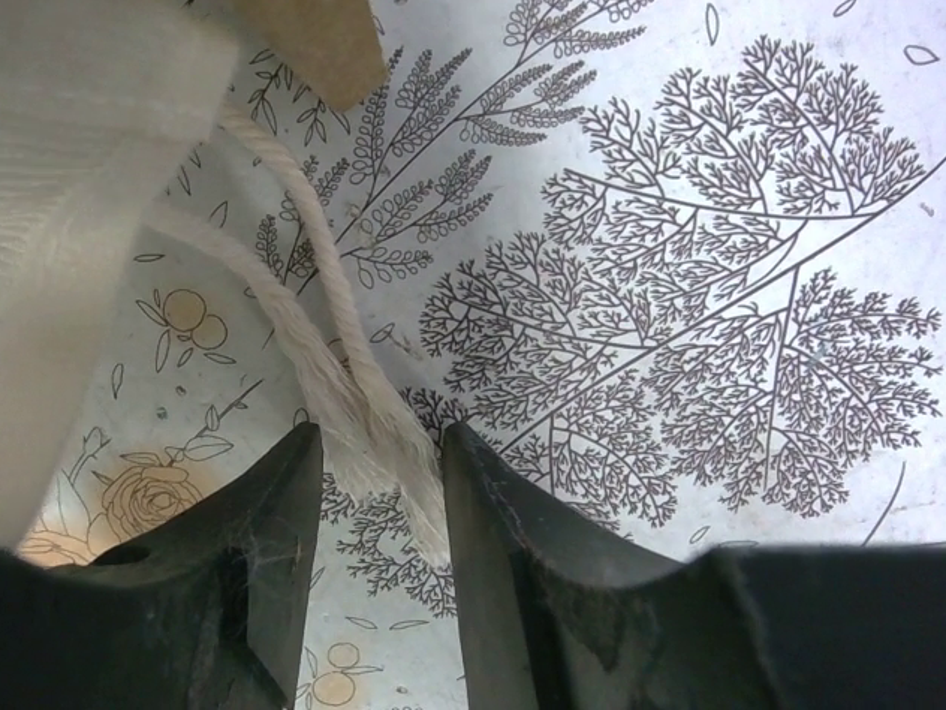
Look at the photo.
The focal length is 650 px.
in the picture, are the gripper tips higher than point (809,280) no
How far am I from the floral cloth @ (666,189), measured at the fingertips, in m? 0.082
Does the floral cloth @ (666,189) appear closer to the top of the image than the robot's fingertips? yes
